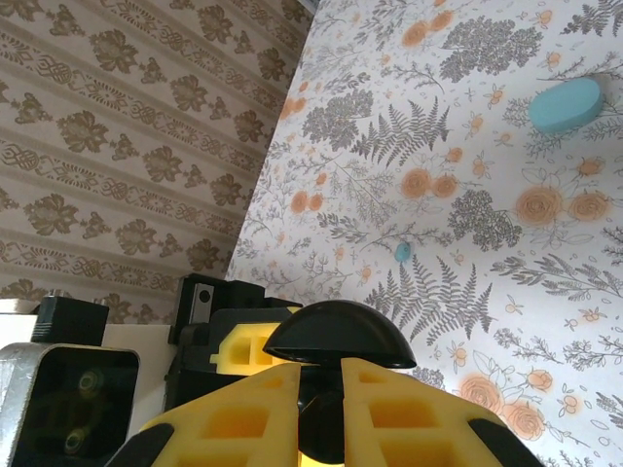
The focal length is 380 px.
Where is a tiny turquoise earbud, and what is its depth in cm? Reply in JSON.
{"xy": [403, 252], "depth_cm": 46.5}
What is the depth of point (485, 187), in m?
0.414
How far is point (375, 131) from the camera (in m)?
0.556
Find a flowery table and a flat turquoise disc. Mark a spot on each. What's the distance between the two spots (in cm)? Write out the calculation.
Flowery table: pixel (487, 292), depth: about 38.3 cm
Flat turquoise disc: pixel (566, 103), depth: about 35.5 cm
Difference in the image plane: about 19.3 cm
Depth difference = 38.3 - 35.5 = 2.8 cm
Distance = sqrt(difference in the image plane^2 + depth difference^2) = sqrt(19.3^2 + 2.8^2) = 19.5 cm
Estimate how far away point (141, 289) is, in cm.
71.0
